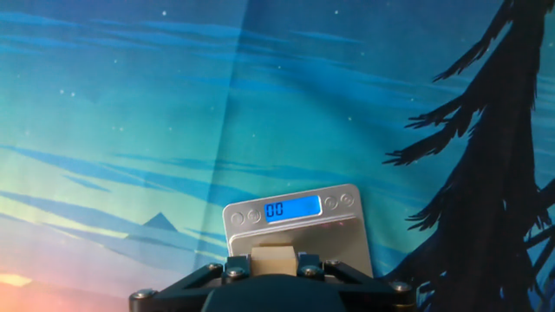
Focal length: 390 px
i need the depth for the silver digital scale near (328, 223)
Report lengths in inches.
11.6 in
